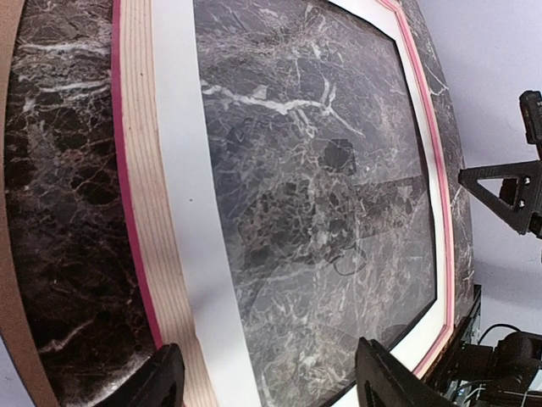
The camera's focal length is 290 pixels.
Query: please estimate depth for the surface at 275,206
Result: 15.9 cm
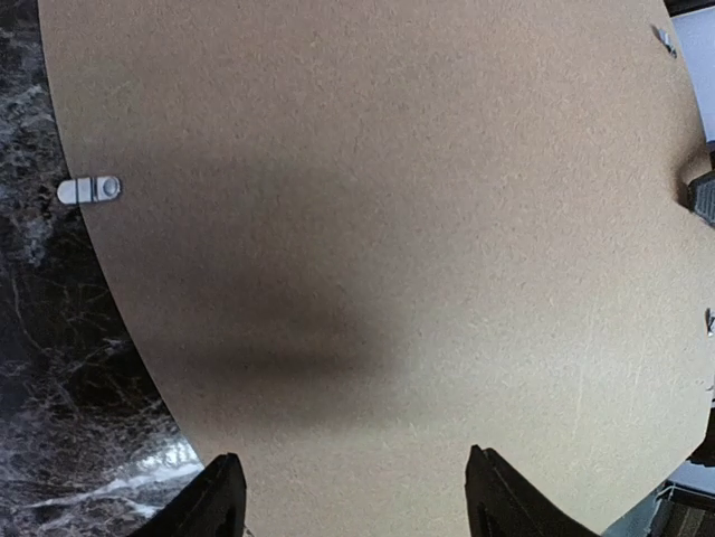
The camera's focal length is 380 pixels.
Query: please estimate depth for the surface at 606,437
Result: 16.4 cm
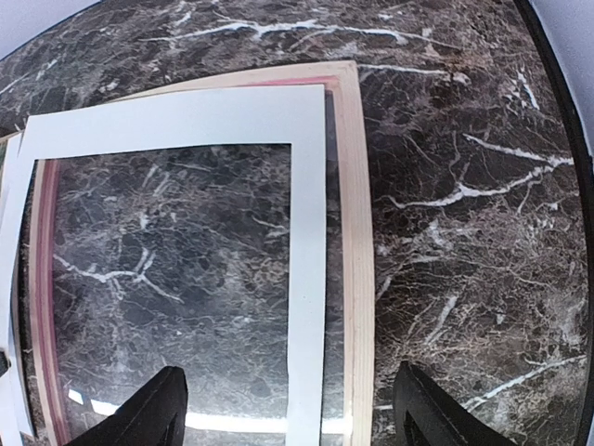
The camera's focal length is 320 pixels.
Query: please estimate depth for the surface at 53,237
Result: 27.4 cm
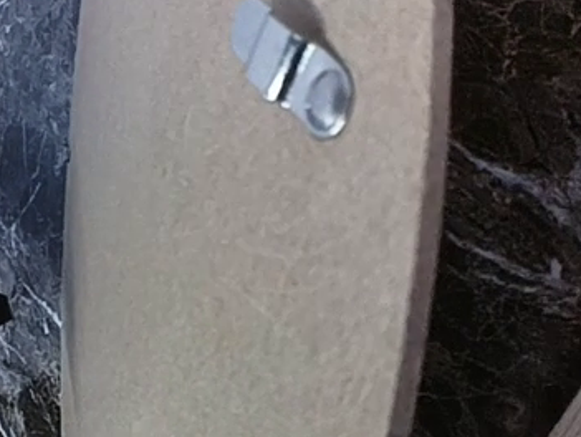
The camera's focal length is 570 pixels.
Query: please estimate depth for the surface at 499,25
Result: 14.0 cm
